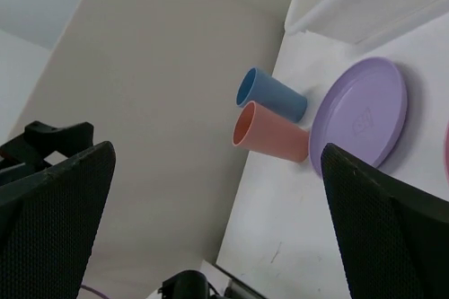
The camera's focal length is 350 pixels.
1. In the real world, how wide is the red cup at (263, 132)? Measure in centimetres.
Approximately 7.1 cm.
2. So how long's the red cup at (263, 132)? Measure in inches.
I'd say 5.4 in.
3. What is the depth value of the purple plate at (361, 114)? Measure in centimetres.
That's 53.0 cm.
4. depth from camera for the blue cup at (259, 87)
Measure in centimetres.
Roughly 67.9 cm from the viewpoint.
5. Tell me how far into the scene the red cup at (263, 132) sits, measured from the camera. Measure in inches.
Around 23.7 in.
